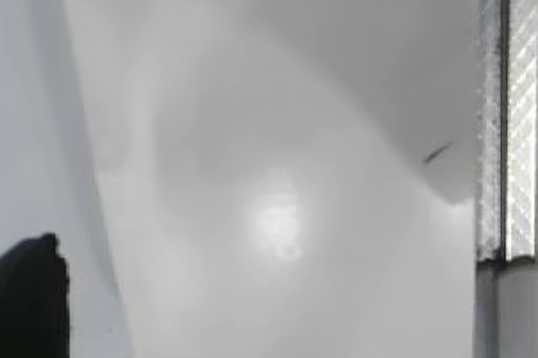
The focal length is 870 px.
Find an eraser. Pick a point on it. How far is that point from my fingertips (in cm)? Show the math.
Where the fingertips would meet: pixel (308, 291), depth ≈ 12.1 cm
Eraser: pixel (276, 86), depth ≈ 13.2 cm
Ahead = object depth − fingertip depth = 13.2 − 12.1 = 1.1 cm
Right of the fingertips ≈ -0.5 cm
Down from the fingertips ≈ -2.8 cm
Total distance = √(ahead² + right² + down²) = √(1.1² + (-0.5)² + (-2.8)²) = 3.0 cm
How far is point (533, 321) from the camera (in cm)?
17.8
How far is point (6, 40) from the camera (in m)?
0.165
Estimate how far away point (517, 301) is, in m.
0.176
